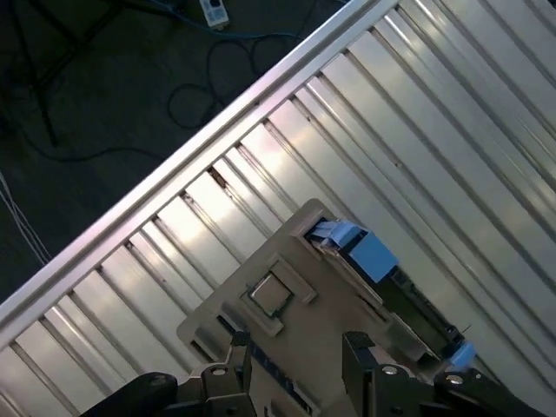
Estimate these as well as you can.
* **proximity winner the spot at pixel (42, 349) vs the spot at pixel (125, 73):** The spot at pixel (42, 349)
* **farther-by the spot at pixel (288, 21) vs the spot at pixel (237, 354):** 110.0 centimeters
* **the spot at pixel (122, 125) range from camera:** 119.9 centimeters
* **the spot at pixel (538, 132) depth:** 38.7 centimeters
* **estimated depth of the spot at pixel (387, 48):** 38.7 centimeters
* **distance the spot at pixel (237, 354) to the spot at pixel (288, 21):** 133.2 centimeters
